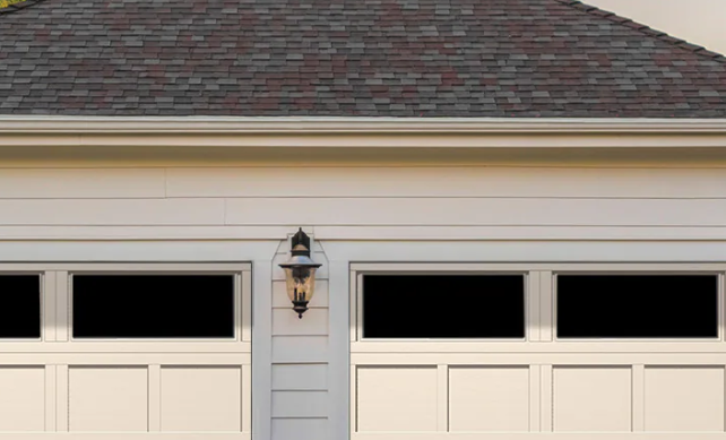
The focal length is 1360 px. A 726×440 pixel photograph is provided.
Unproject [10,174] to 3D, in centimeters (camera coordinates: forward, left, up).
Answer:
(932, 243, 31)

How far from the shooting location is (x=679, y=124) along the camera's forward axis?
9235 millimetres

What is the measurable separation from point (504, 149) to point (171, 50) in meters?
2.70

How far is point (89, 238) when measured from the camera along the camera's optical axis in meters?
9.28

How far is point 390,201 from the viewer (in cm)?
941

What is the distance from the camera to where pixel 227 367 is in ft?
30.6

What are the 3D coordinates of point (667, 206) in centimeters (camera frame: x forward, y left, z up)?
(951, -211, 9)

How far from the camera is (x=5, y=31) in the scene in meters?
10.5

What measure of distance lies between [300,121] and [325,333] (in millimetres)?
1459

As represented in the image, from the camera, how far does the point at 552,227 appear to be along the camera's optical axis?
9442 millimetres

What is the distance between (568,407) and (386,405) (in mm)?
1257

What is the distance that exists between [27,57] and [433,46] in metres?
3.05

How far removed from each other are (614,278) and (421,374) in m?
1.52

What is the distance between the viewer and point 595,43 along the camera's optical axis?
10.6 meters

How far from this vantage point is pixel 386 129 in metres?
9.14

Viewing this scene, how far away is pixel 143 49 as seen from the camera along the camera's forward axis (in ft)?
33.6

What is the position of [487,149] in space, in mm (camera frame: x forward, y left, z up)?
(9287, -845, 473)

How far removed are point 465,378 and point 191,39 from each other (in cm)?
337
